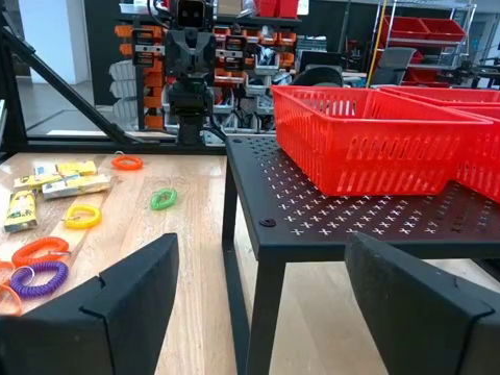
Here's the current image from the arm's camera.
**Distance the end effector must still advance to draw even with the red basket seen at (371,142)? A rough figure will do.**
0.11 metres

**To get my fingers lined up with the red basket seen at (371,142), which way and how far do I move sideways? A rough figure will do.**
right 0.08 metres

